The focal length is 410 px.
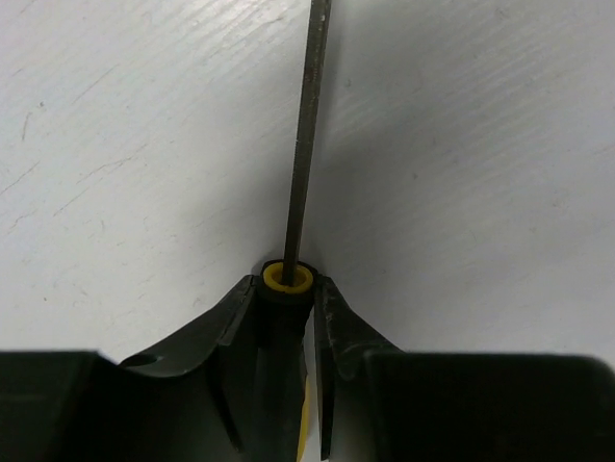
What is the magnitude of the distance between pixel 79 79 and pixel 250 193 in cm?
6.1

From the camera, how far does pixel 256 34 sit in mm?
111

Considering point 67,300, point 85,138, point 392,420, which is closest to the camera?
point 392,420

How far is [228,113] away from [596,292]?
0.448ft

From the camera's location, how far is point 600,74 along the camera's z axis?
4.27 inches

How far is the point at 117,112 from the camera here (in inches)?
4.90

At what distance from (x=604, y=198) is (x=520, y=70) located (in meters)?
0.049

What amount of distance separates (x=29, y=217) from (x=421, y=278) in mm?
143

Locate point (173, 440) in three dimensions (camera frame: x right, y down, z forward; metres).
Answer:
(-0.020, 0.031, 0.058)

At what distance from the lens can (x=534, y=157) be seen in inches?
4.73

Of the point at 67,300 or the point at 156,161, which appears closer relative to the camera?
the point at 156,161

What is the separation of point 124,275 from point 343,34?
0.377ft

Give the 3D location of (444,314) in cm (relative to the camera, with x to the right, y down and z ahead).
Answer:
(5.0, 3.1, 15.0)

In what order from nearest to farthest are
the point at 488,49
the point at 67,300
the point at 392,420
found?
the point at 392,420 → the point at 488,49 → the point at 67,300

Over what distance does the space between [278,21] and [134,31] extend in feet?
0.133

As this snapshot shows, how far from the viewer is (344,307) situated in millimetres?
108

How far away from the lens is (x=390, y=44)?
0.359ft

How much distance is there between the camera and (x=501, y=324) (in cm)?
15.0

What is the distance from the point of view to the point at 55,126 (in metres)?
0.128

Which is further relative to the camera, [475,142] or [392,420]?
[475,142]

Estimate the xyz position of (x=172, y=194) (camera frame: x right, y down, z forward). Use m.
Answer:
(-0.045, -0.012, 0.136)

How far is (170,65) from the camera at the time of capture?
4.59 inches
